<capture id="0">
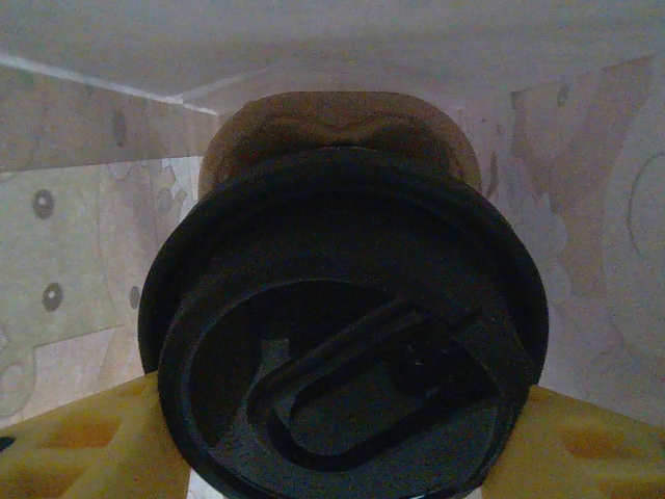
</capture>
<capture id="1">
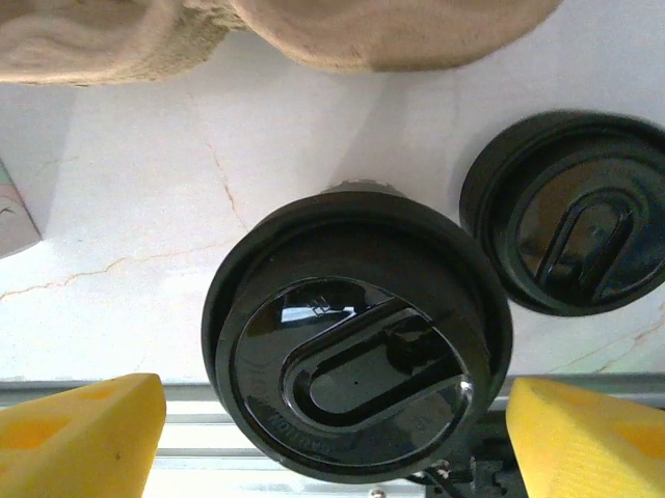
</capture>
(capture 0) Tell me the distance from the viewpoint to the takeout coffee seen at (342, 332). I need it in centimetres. roughly 7.5 centimetres
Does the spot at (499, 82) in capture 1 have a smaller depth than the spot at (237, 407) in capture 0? no
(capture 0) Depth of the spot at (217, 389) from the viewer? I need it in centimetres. roughly 7.9 centimetres
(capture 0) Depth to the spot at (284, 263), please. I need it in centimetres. roughly 6.9 centimetres
